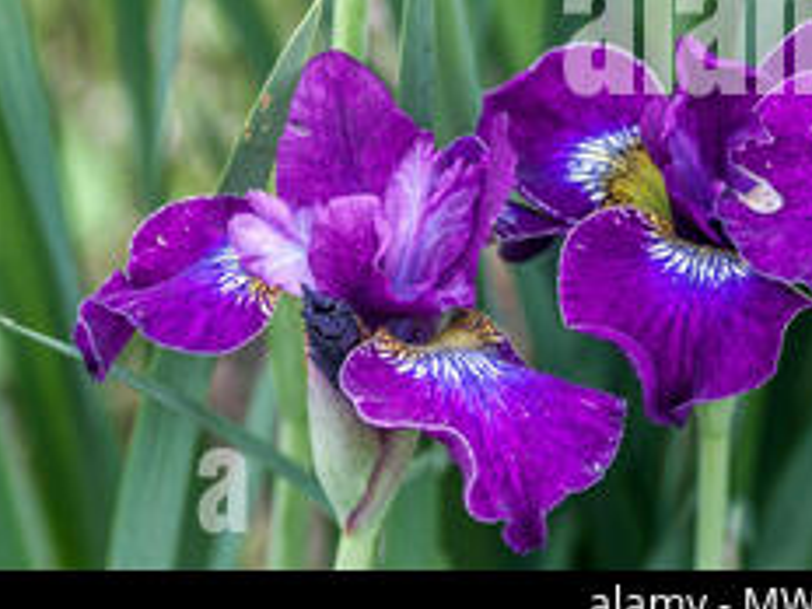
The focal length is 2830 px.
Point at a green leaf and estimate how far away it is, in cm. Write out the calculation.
Location: (180, 372)
Opposite edges: (131, 568), (320, 1)
Size in the image = √((320 − 131)² + (568 − 1)²) = 598 px
Actual size ≈ 9.5 cm
Distance from the camera = focal length × actual size ÷ size in the image = 2830 × 9.5 ÷ 598 = 45.0 cm
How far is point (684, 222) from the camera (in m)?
0.393
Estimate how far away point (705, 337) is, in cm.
38.3
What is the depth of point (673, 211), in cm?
39.3
